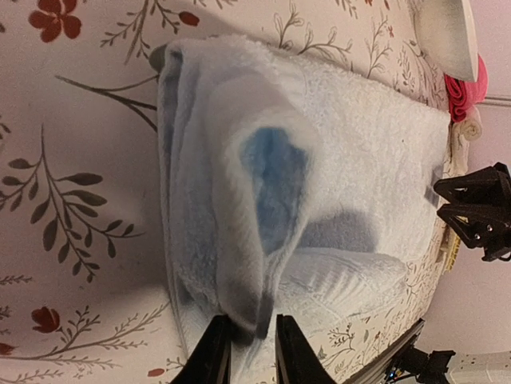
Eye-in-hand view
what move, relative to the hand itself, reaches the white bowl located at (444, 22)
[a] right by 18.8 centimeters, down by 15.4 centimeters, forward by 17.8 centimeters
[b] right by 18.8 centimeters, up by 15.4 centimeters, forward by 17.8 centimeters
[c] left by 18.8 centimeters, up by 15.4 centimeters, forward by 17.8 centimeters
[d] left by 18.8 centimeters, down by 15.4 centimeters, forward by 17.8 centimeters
[b]
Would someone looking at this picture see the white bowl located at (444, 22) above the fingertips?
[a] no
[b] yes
[b]
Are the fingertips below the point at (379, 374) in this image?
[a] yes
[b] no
[b]
